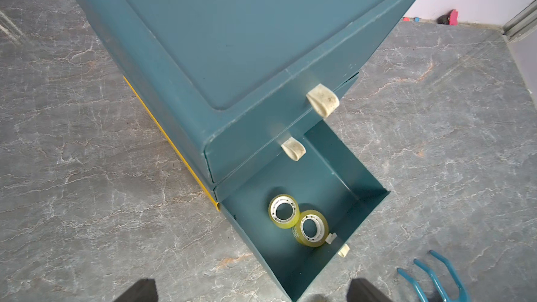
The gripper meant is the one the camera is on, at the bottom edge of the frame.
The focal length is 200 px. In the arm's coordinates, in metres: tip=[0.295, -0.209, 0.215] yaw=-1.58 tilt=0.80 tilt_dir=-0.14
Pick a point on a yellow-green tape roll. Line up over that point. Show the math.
Yellow-green tape roll: at (313, 241)
Going straight down, the gripper lands at: (229, 260)
Error right in the picture ≈ 0.117 m
Error up in the picture ≈ 0.023 m
Picture right, in the arm's axes = (cos(yaw), sin(yaw)) = (cos(-1.58), sin(-1.58)) = (-0.009, -1.000)
Picture up, in the arm's axes = (-sin(yaw), cos(yaw)) = (1.000, -0.009)
Move = error right * picture right + error up * picture up = 0.117 * (-0.009, -1.000) + 0.023 * (1.000, -0.009) = (0.022, -0.117) m
Goal = tip + move = (0.295, -0.209) + (0.022, -0.117) = (0.317, -0.326) m
Distance to move = sqrt(0.022^2 + (-0.117)^2) = 0.119 m
Lined up to begin with (within 0.02 m)? 0.119 >= 0.02, so no
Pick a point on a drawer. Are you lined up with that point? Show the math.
Drawer: at (331, 186)
Going straight down, the gripper lands at: (229, 260)
Error right in the picture ≈ 0.160 m
Error up in the picture ≈ 0.102 m
Picture right, in the arm's axes = (cos(yaw), sin(yaw)) = (cos(-1.58), sin(-1.58)) = (-0.009, -1.000)
Picture up, in the arm's axes = (-sin(yaw), cos(yaw)) = (1.000, -0.009)
Move = error right * picture right + error up * picture up = 0.160 * (-0.009, -1.000) + 0.102 * (1.000, -0.009) = (0.101, -0.161) m
Goal = tip + move = (0.295, -0.209) + (0.101, -0.161) = (0.396, -0.370) m
Distance to move = sqrt(0.101^2 + (-0.161)^2) = 0.190 m
Lined up (within 0.02 m)? 0.190 >= 0.02, so no
